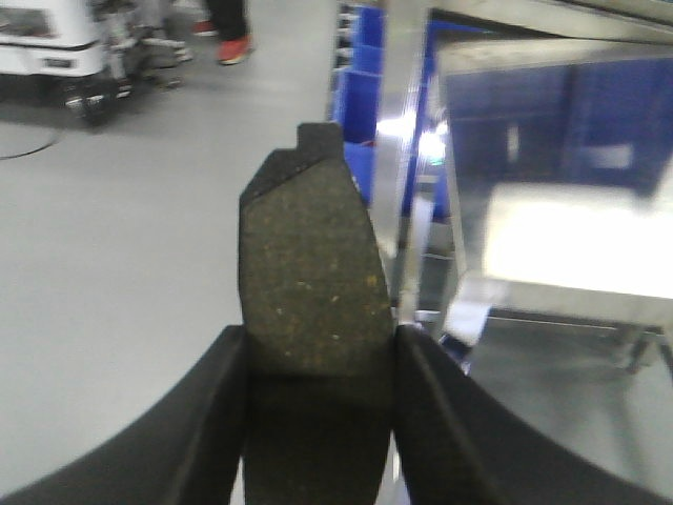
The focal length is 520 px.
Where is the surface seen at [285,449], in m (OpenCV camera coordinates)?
(-0.008, 0.050, 0.117)

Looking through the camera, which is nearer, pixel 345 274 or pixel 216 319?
pixel 345 274

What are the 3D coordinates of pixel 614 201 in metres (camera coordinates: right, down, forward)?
(0.308, -0.030, 0.550)

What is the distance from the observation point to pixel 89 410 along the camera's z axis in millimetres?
1218

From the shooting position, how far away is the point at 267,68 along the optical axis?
246.2 centimetres

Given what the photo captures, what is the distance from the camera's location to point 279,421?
0.116 m

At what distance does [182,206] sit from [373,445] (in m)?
1.710

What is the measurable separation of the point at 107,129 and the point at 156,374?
1.179m

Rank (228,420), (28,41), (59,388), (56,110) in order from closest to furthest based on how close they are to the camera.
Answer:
(228,420)
(59,388)
(28,41)
(56,110)

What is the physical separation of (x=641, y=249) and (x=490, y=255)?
0.478ft

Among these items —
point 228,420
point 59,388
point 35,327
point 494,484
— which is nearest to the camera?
point 494,484

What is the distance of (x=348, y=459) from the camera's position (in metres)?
0.118

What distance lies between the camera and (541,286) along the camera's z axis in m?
0.462

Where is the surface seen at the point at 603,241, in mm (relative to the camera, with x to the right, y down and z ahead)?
(271, 11, 504)

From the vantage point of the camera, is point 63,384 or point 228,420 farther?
point 63,384

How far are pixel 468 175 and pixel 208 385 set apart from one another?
52.3 centimetres

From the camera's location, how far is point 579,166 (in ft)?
1.979

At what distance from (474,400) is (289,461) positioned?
5.1cm

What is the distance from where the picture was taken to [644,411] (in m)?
1.269

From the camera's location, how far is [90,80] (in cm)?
202.2

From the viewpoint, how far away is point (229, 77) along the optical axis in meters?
2.403

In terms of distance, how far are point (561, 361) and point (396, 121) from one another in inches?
35.21

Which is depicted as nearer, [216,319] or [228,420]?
[228,420]
